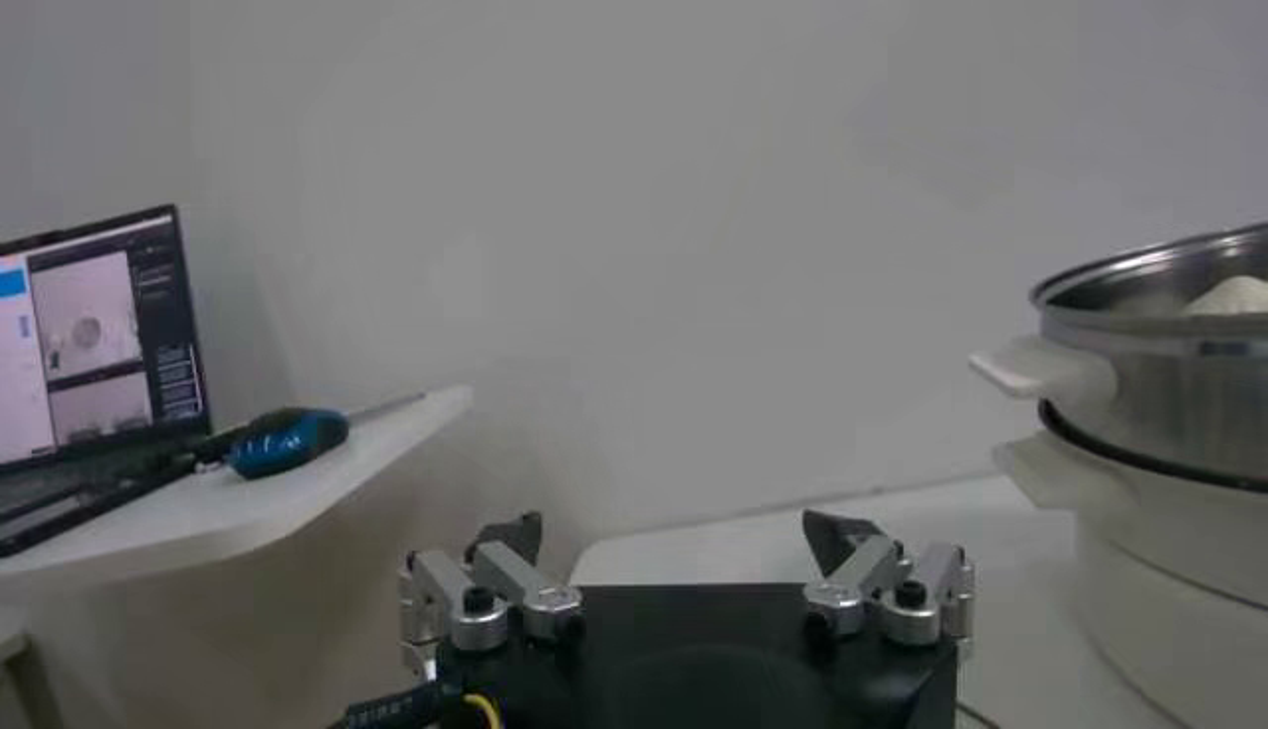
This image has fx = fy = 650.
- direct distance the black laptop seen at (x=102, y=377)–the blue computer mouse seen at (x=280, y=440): 0.384 m
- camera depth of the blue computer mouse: 0.433 m
